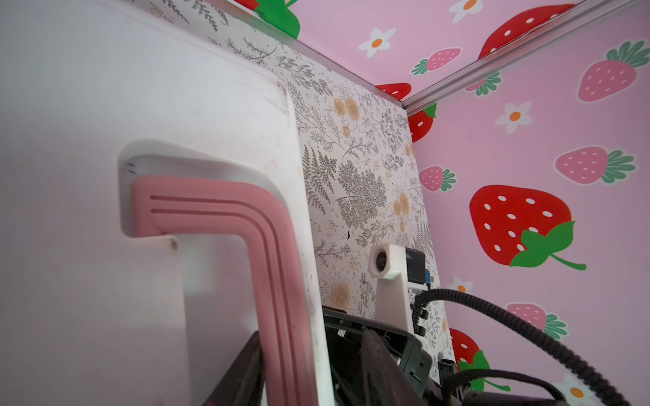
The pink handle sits 7.3 centimeters from the gripper's fingertips.
